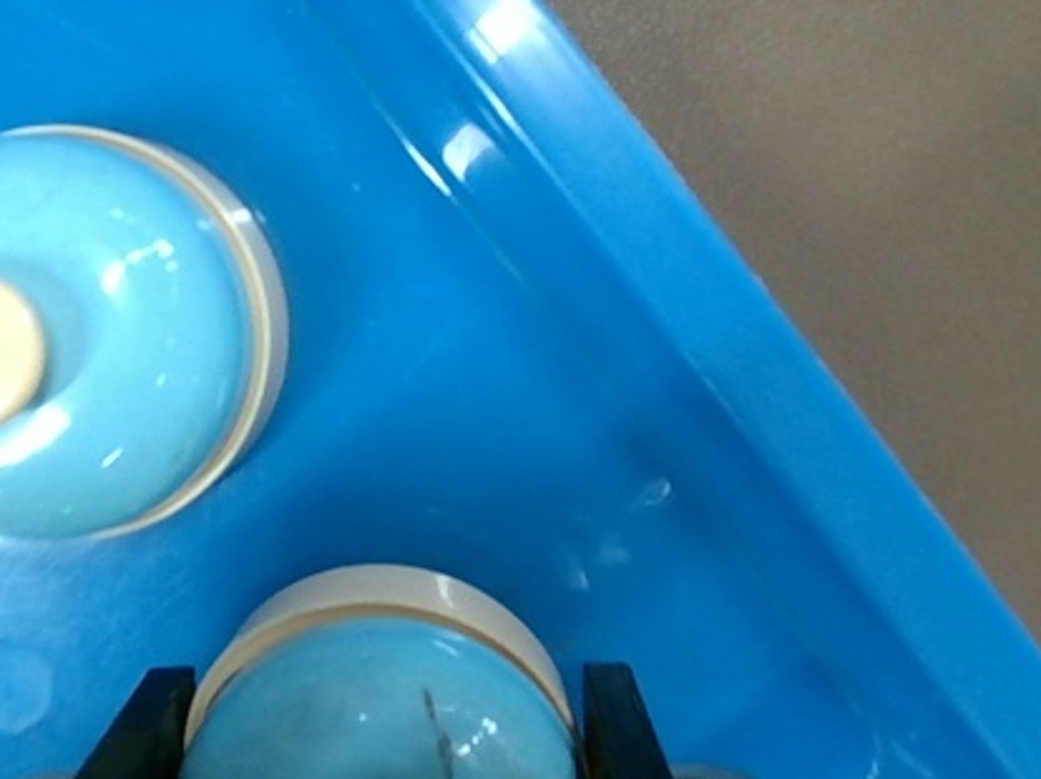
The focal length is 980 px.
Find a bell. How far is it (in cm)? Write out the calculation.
Pixel: (383, 750)
Edge pixels: (184, 757), (582, 757)
Size in the image = 582 − 184 = 398 px
Actual size ≈ 5.3 cm
Distance from the camera = focal length × actual size / size in the image = 980 × 5.3 / 398 = 13.1 cm
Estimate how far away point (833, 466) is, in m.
0.13
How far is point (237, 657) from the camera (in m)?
0.14
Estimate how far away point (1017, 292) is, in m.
0.16
